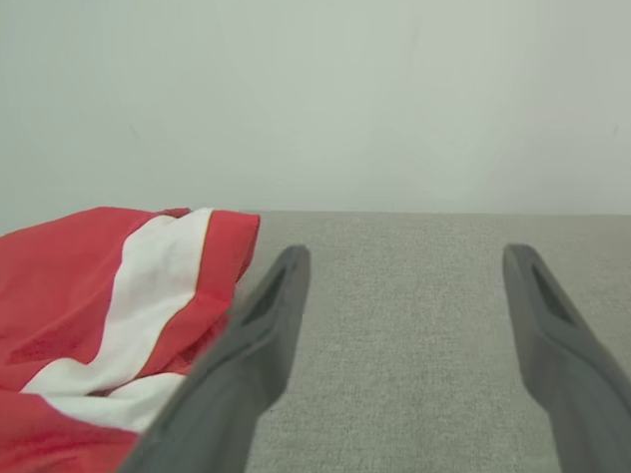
Find the real distance, not the image one, between the pale wall at (399, 18) and the surface at (212, 175).
=> 27.4 cm.
Which has the lower depth value, the surface at (456, 370) or the pale wall at (399, 18)?
=> The surface at (456, 370).
Which is closest to the camera between the surface at (366, 409) and the surface at (212, 175)?
=> The surface at (366, 409).
Which lies at the greater depth: the surface at (38, 66) or the surface at (67, 431)?
=> The surface at (38, 66).
between the surface at (106, 119) and the surface at (97, 409) which is further from camera
=> The surface at (106, 119).
What is the direct line distance between the surface at (38, 66) and the surface at (97, 409)?
=> 49.0 cm.
